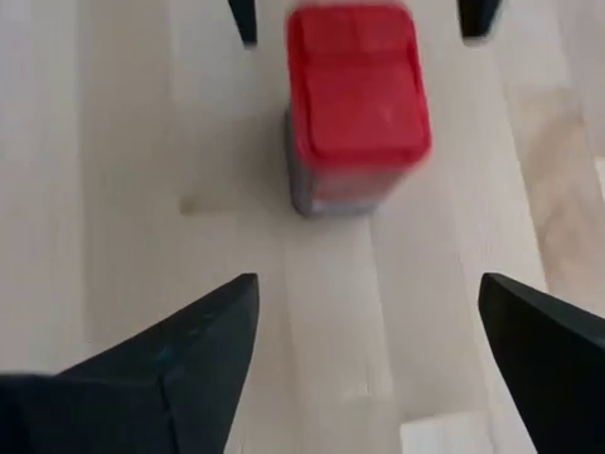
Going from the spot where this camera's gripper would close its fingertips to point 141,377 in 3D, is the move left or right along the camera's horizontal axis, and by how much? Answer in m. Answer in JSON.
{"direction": "left", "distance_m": 0.041}

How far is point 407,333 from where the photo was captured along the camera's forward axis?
208 millimetres

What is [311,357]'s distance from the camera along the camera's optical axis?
0.203m

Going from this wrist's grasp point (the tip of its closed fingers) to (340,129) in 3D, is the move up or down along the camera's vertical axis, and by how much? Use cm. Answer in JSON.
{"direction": "up", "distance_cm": 5.2}

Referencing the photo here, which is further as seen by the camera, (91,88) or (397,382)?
(91,88)

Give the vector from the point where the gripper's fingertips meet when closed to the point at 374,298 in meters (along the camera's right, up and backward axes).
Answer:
(0.019, -0.018, -0.103)

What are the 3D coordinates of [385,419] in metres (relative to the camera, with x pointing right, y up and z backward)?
(0.041, -0.095, -0.200)

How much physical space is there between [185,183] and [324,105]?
0.335 ft

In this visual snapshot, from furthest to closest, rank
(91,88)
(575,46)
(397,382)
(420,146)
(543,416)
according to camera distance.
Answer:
1. (575,46)
2. (91,88)
3. (397,382)
4. (420,146)
5. (543,416)

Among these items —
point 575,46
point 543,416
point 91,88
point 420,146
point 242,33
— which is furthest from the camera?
point 575,46

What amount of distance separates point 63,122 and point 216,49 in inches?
3.46

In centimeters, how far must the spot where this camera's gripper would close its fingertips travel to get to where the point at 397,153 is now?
5.8

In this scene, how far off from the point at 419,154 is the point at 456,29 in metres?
0.148

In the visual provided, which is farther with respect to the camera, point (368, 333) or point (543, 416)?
point (368, 333)

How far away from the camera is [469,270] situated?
0.707ft

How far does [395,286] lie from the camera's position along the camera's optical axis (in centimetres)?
21.2

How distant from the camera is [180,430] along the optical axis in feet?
0.213

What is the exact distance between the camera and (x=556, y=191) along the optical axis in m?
0.227

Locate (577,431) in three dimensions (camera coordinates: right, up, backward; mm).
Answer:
(49, -37, -69)

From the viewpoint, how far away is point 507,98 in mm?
236

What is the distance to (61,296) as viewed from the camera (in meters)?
0.203

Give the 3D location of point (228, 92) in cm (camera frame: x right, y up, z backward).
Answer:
(-4.0, 7.3, -22.7)

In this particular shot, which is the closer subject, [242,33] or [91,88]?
[242,33]

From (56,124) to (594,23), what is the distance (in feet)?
1.071

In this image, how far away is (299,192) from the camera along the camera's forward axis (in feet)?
0.626

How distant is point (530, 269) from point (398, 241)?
76 mm

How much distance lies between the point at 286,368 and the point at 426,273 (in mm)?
87
